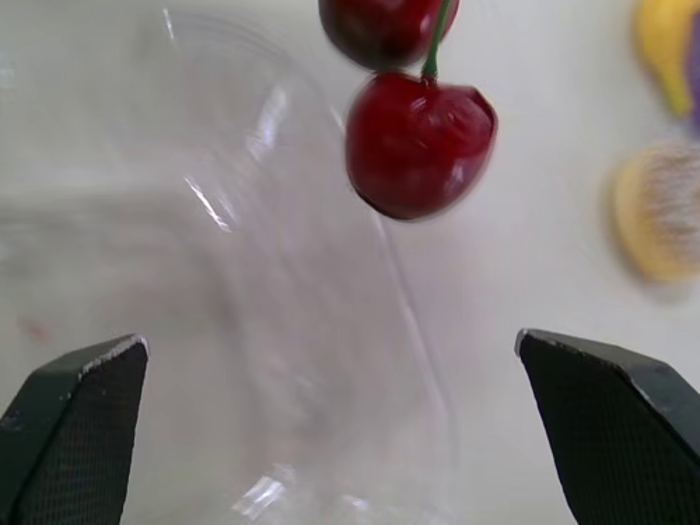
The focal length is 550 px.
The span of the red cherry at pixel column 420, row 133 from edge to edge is 28 mm.
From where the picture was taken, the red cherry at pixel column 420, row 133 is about 98 mm away.
